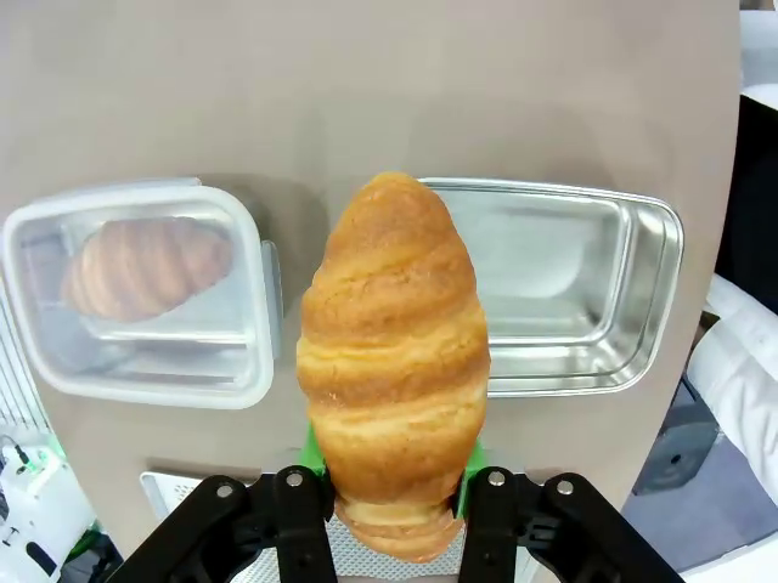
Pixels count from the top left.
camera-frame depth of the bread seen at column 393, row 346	10.3 cm
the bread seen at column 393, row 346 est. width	5.0 cm
